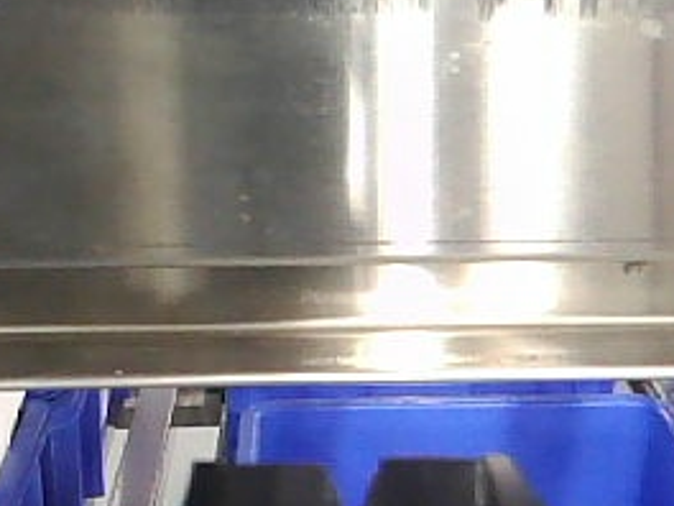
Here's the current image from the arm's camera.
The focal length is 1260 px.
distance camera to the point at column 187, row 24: 26.4 centimeters
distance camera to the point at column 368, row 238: 28.4 centimeters
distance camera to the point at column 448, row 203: 28.1 centimeters
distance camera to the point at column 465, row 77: 27.1 centimeters
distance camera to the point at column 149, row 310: 29.0 centimeters
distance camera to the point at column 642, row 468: 91.7 centimeters
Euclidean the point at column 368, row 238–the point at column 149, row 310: 5.3 centimeters
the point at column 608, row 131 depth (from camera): 27.6 centimeters
